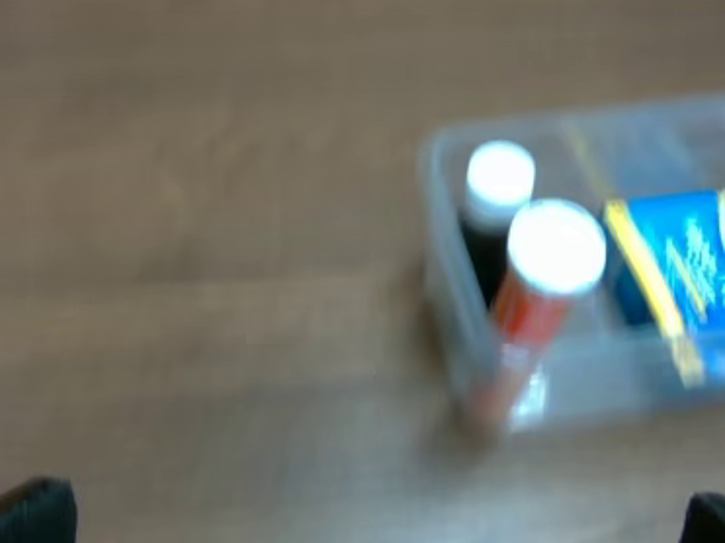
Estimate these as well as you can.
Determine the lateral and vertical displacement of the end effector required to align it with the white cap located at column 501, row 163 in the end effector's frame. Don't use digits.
Five centimetres to the right and zero centimetres up.
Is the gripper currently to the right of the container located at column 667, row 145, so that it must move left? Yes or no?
No.
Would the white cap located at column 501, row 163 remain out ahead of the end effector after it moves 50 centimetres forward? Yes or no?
No.
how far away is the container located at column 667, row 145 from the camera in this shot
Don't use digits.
Thirty-five centimetres.
